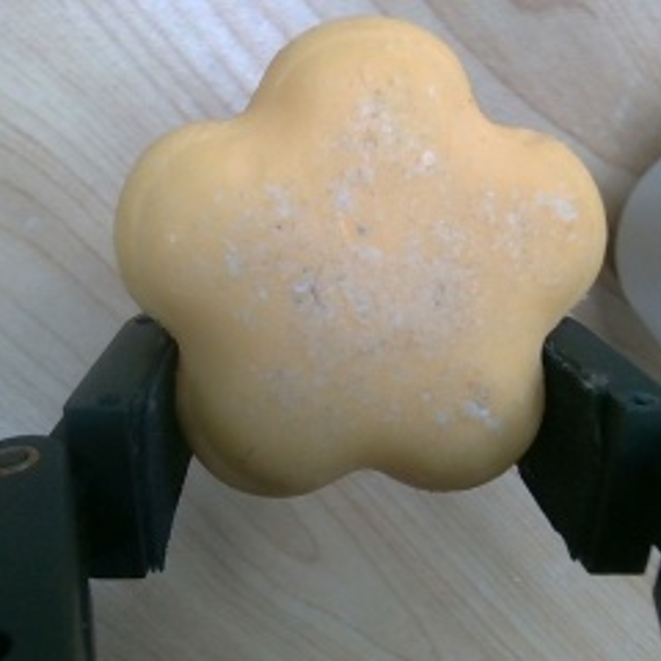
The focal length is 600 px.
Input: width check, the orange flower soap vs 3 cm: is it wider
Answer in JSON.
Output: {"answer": true}
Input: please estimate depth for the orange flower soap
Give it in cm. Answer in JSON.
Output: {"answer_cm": 7}
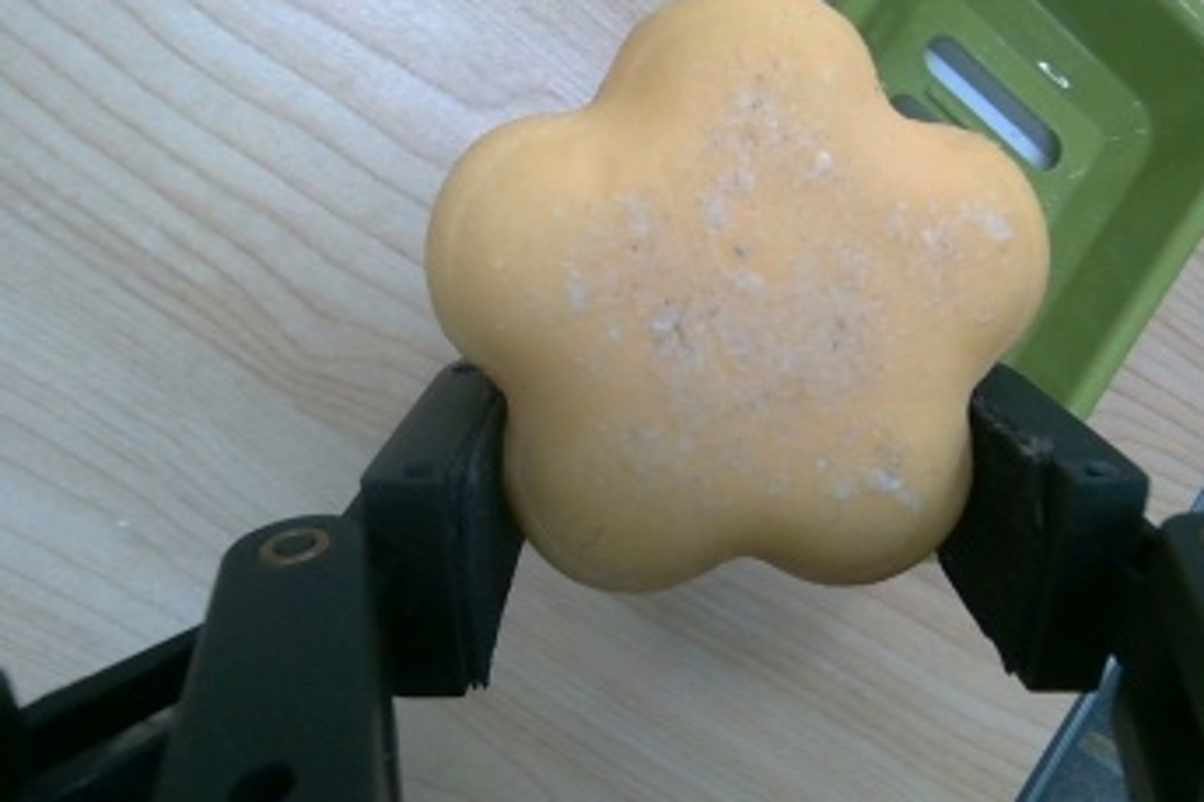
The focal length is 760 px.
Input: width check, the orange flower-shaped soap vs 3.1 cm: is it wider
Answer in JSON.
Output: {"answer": true}
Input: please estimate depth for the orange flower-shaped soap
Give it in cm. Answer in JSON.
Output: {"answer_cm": 7}
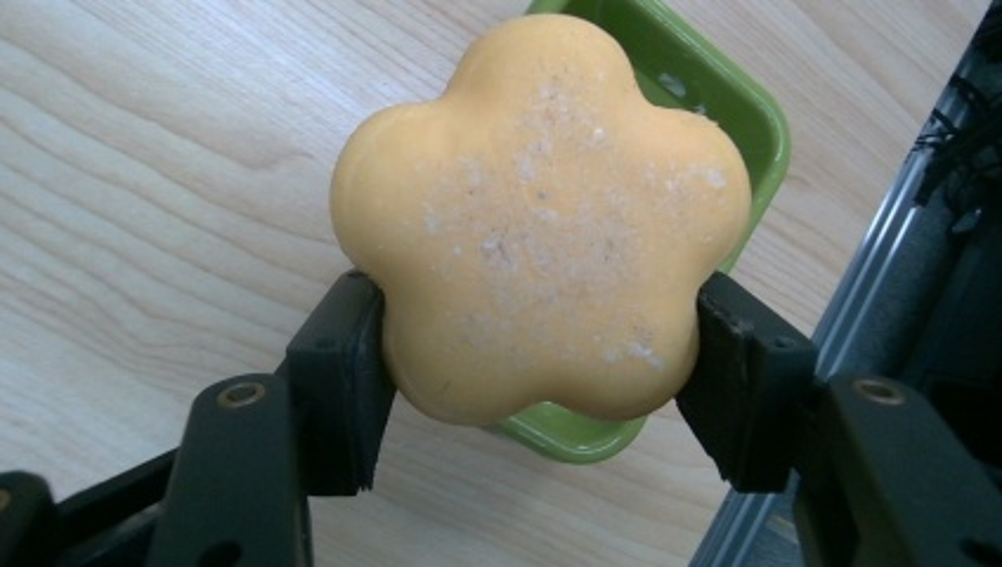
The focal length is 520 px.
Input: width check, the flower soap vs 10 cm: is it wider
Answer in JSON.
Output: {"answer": false}
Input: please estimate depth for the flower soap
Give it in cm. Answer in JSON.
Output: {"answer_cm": 7}
